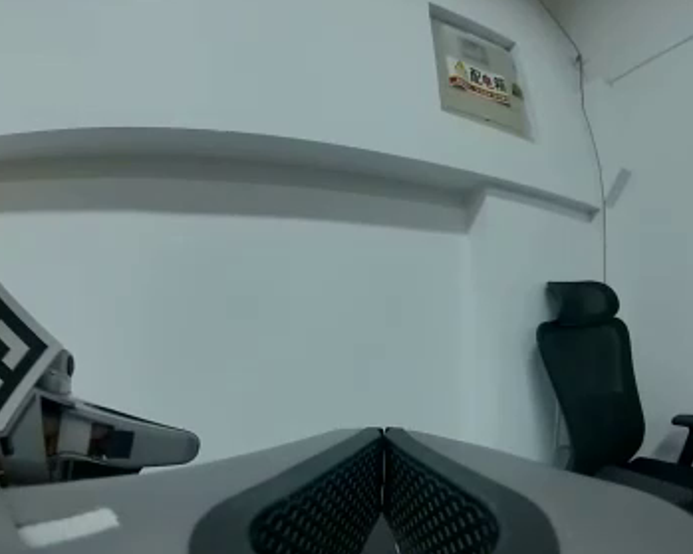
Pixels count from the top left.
the spot at pixel (227, 360) camera depth - 732 millimeters.
excess range of the spot at pixel (620, 257) relative to the spot at pixel (132, 100) - 393 millimeters.
range the spot at pixel (165, 292) to the spot at pixel (132, 100) - 477 millimeters.
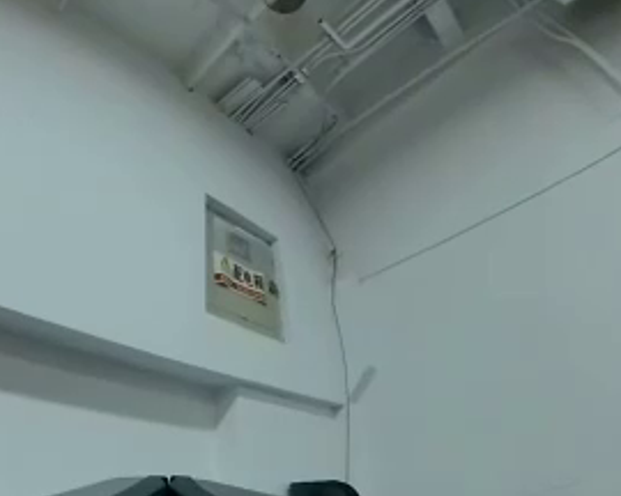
the spot at pixel (265, 109) camera depth - 2000 millimeters.
excess range of the spot at pixel (456, 210) relative to the spot at pixel (463, 331) - 258 millimeters.
range the spot at pixel (350, 279) to the spot at pixel (463, 331) - 631 millimeters.
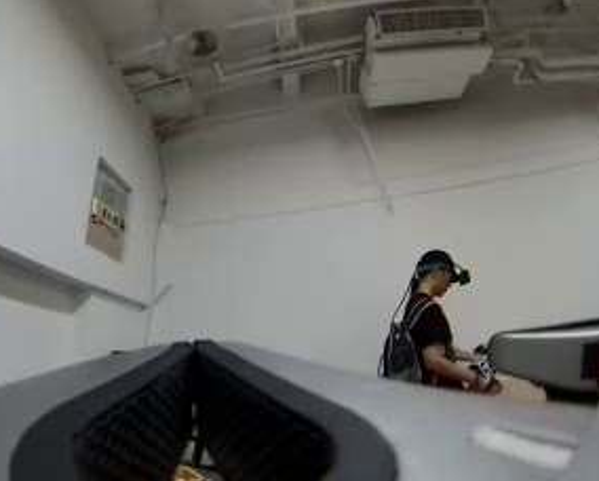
the spot at pixel (321, 150) camera depth - 2563 millimeters.
excess range of the spot at pixel (228, 100) relative to the spot at pixel (290, 66) - 359 millimeters.
range the spot at pixel (36, 39) to the spot at pixel (70, 361) - 1659 millimeters.
